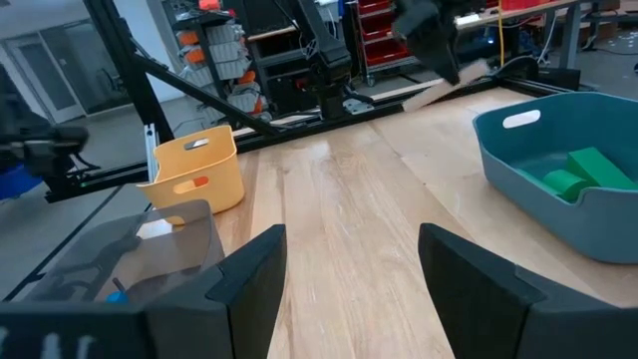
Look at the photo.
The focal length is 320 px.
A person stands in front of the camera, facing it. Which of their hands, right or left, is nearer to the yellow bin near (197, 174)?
right
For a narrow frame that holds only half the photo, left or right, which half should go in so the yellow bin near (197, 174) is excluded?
right
